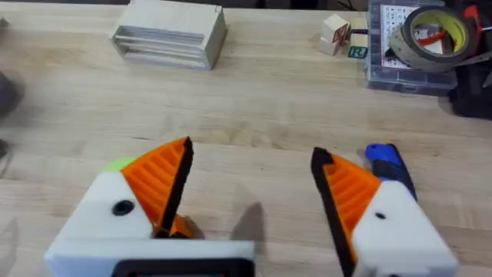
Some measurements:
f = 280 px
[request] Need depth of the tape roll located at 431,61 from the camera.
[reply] Approximately 41.7 cm.
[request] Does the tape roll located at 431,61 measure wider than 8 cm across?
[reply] Yes.
